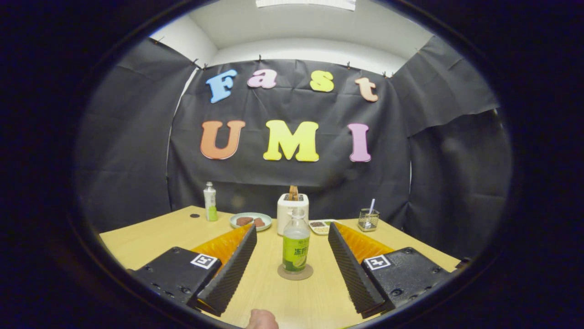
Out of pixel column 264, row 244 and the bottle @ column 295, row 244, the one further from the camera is pixel column 264, row 244.
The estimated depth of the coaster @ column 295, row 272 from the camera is 27.5 centimeters.
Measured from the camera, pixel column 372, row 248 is 8.5 centimeters away.
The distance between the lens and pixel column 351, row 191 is 89.0 centimeters.
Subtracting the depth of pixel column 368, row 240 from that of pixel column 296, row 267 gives 17.5 centimeters.
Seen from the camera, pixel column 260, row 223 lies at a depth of 59.9 centimeters.
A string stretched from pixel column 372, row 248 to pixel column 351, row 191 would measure 86.3 centimeters.
